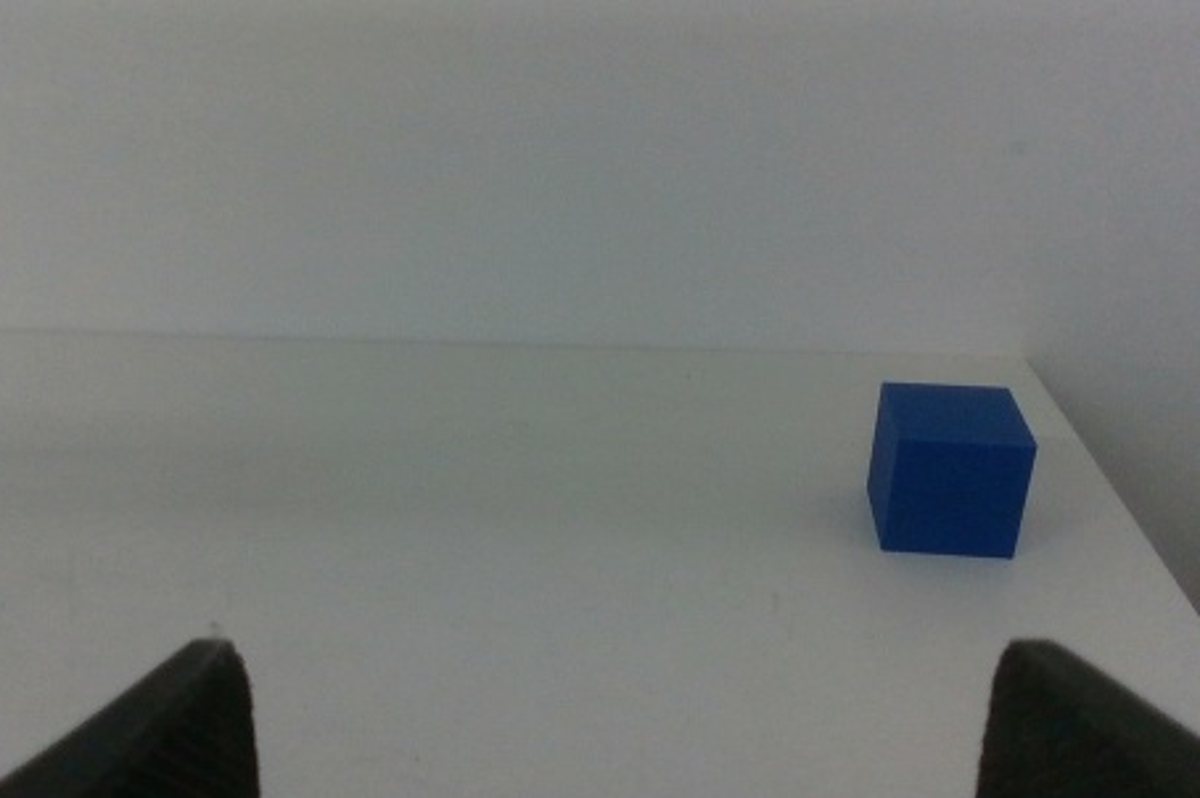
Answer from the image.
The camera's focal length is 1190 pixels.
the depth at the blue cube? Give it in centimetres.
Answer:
45.5 cm
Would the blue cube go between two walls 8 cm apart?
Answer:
Yes
